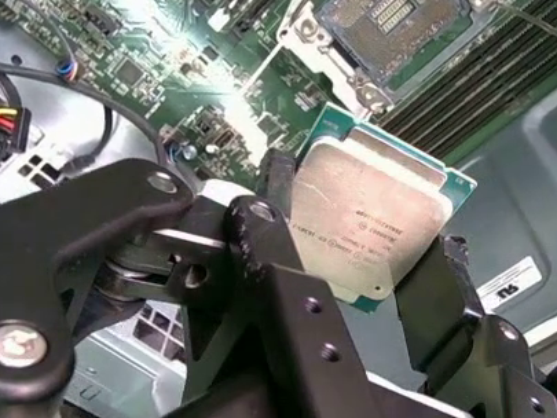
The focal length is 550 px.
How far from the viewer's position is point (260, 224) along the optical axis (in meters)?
0.11

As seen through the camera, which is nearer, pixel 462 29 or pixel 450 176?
pixel 450 176

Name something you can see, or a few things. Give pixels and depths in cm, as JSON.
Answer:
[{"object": "cpu", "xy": [374, 204], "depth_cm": 14.2}]

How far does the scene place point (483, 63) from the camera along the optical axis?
0.925 ft

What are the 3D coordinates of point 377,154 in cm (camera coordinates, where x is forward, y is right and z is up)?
(13.9, 2.5, 1.4)

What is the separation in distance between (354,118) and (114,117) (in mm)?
229

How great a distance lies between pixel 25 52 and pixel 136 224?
262 millimetres

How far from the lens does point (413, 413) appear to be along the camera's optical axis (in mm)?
85

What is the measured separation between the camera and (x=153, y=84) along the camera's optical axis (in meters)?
0.31

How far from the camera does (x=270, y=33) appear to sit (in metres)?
0.29

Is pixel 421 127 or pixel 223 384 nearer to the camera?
pixel 223 384

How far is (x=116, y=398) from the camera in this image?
0.32 m

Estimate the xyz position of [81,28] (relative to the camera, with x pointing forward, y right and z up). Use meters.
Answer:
(0.293, -0.100, 0.092)

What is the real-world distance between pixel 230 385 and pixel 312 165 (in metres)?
0.07

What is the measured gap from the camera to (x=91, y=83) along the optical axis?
1.008 ft

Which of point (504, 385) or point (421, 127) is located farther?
point (421, 127)

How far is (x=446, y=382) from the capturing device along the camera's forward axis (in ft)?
0.38

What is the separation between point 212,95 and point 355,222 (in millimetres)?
182
